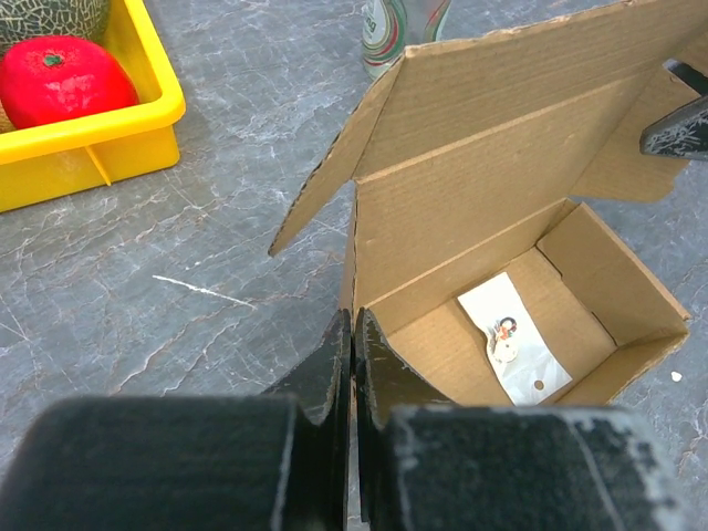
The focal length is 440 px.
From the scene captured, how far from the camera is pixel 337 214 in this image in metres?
0.313

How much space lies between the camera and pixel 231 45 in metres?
0.390

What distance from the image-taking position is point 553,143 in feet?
0.600

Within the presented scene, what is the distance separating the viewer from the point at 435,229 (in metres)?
0.183

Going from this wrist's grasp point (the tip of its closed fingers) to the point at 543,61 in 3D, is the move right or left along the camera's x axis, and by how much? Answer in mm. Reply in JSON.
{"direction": "right", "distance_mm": 53}

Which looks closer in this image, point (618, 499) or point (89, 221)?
point (618, 499)

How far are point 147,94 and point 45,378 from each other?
20.9cm

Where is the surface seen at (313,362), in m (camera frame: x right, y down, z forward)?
(-0.011, 0.022, 0.099)

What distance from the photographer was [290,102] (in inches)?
14.29

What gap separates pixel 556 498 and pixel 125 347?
26.8 cm

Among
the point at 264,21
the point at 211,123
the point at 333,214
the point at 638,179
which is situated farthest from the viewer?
the point at 264,21

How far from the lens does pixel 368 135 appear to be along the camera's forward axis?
0.106 meters

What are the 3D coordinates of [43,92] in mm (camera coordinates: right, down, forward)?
(-185, -102, 250)

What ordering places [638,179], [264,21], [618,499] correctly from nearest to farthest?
[618,499]
[638,179]
[264,21]

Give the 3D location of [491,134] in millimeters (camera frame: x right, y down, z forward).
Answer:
(44, -45, 146)

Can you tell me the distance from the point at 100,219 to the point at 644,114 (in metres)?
0.326

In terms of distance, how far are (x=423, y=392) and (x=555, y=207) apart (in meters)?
0.220

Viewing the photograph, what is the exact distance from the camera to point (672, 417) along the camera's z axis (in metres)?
0.266

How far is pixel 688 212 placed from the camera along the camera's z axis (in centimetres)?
35.3

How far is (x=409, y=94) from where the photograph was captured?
10.0cm

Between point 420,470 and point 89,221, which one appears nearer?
point 420,470

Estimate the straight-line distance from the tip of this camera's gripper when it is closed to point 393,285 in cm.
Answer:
6.0

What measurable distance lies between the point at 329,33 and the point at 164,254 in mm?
273

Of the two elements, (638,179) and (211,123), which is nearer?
(638,179)

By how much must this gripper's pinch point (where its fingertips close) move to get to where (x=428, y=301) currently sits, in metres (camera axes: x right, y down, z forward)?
(0.042, 0.001, 0.106)

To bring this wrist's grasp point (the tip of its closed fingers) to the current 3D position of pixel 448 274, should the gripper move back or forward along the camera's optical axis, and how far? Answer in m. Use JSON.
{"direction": "forward", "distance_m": 0.092}

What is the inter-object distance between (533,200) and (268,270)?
0.544ft
